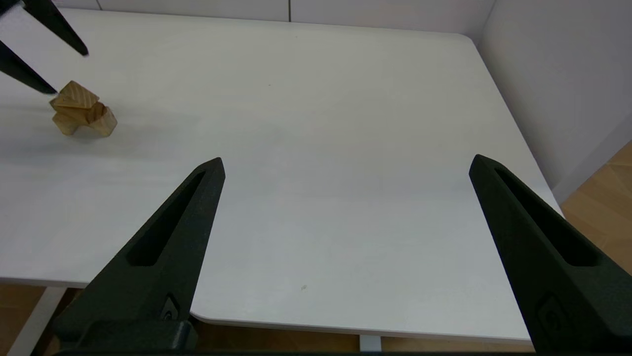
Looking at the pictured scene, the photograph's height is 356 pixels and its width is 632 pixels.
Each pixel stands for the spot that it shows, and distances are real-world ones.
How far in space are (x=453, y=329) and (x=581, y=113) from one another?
12.50 inches

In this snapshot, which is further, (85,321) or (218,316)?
(218,316)

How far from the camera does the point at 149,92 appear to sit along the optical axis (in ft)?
1.652

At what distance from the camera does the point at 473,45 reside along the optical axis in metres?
0.664

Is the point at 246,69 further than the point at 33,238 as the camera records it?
Yes

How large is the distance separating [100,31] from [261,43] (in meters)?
0.325

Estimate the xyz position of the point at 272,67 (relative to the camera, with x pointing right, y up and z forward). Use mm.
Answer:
(-82, 205, 571)

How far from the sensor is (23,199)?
355mm

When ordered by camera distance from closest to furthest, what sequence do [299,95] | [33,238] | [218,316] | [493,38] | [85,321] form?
1. [85,321]
2. [218,316]
3. [33,238]
4. [299,95]
5. [493,38]

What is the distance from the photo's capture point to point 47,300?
86.7 cm

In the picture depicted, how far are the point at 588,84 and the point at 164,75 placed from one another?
61.2 centimetres

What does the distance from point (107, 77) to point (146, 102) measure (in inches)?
4.30

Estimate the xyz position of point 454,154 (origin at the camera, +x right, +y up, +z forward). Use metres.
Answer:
(0.187, 0.038, 0.436)

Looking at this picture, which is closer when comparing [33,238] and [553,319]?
[553,319]

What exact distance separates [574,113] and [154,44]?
0.695 metres

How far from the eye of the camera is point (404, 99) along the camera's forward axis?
1.703 feet

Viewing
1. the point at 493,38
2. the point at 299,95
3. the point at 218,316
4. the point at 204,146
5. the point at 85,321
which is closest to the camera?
the point at 85,321

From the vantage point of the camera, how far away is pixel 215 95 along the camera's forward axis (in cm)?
50.5

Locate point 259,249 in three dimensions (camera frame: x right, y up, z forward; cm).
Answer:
(-6.0, -7.0, 32.6)

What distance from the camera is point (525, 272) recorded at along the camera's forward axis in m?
0.088

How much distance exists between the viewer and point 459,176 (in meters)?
0.408

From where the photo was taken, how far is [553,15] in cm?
45.6

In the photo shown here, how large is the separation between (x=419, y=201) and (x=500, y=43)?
0.426 meters
